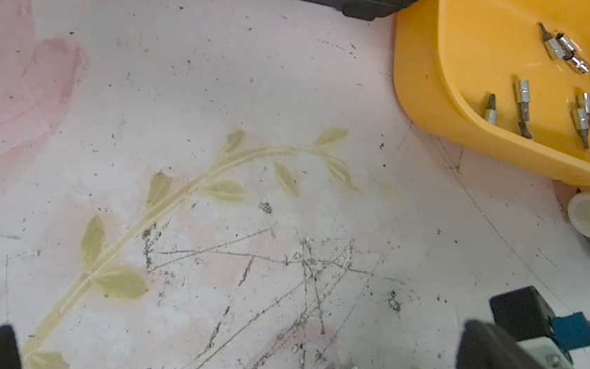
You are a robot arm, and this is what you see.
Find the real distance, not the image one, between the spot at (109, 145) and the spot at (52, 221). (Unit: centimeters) 4.9
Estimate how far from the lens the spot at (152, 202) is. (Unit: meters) 0.277
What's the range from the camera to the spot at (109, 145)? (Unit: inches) 10.5
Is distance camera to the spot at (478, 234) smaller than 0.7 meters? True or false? True
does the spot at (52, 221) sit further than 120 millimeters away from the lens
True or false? True
